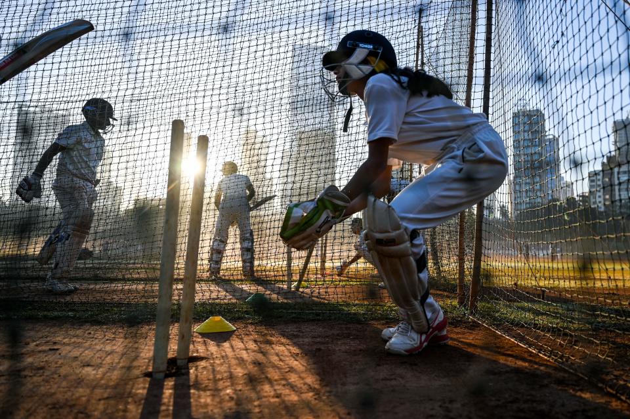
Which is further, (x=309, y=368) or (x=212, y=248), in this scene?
(x=212, y=248)

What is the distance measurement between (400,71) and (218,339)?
7.46 ft

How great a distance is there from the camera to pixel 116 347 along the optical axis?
3109 mm

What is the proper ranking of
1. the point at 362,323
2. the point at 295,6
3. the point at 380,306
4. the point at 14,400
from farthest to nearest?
1. the point at 295,6
2. the point at 380,306
3. the point at 362,323
4. the point at 14,400

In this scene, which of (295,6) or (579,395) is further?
(295,6)

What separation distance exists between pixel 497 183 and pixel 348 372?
4.98 ft

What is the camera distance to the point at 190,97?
5746 millimetres

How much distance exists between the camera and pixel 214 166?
6.63 meters

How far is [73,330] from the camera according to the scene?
12.1ft

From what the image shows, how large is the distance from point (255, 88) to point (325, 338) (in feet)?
11.1

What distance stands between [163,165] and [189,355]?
3581mm

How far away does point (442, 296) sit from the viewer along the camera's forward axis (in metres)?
5.95

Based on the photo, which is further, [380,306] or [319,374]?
[380,306]

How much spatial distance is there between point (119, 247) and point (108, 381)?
17.3 ft

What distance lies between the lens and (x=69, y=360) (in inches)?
108

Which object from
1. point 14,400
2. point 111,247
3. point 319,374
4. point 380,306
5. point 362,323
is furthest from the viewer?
point 111,247

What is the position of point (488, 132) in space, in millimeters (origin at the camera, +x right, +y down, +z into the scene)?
(1100, -487, 2908)

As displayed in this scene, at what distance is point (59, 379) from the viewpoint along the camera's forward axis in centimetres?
237

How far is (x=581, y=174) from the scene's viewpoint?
3113 millimetres

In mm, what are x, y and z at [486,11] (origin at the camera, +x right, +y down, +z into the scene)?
(1792, -2070, 4793)

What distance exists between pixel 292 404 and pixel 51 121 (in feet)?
19.3

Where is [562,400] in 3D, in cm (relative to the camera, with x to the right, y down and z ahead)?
(110, 85, 203)

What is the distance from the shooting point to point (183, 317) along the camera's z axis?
2537mm
